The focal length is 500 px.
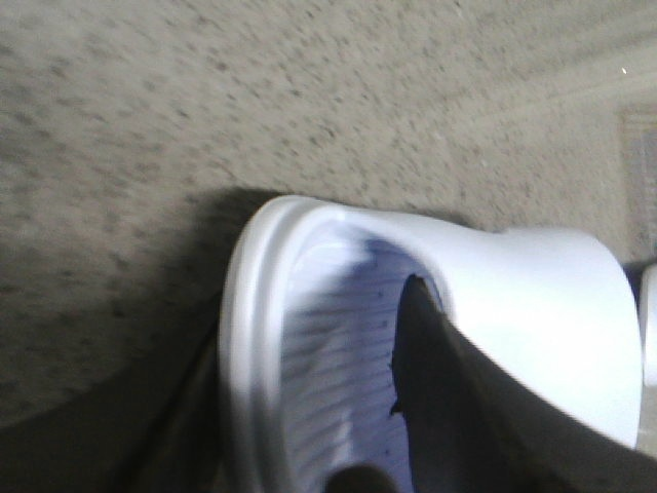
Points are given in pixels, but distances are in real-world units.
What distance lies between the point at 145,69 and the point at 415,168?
10.5 centimetres

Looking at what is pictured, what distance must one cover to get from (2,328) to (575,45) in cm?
33.5

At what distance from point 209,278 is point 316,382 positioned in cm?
3.8

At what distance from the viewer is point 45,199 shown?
10.3 cm

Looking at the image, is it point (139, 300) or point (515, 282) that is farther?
point (515, 282)

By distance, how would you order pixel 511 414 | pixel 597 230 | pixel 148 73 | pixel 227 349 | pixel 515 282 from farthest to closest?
pixel 597 230, pixel 515 282, pixel 148 73, pixel 227 349, pixel 511 414

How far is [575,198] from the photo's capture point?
29.5cm

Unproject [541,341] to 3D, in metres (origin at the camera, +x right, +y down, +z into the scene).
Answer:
(0.065, 0.036, 0.156)

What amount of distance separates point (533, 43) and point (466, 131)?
94 millimetres

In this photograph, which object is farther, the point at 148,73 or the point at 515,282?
the point at 515,282

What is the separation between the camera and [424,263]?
0.137 meters

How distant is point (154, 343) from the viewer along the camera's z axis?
11.6cm

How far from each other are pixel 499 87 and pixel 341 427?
0.181m

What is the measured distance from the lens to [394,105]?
0.608 ft

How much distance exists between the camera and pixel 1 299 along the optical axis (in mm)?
96

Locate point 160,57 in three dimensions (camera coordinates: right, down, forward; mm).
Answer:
(-41, -41, 123)

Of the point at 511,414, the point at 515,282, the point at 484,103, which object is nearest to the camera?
the point at 511,414

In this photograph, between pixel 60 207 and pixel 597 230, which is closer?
pixel 60 207

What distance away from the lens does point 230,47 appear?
138 millimetres

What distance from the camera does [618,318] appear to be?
0.600 feet

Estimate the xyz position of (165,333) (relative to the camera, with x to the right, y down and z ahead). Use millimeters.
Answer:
(-38, 26, 118)

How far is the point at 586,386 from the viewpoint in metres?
0.167

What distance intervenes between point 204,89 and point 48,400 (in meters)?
0.079
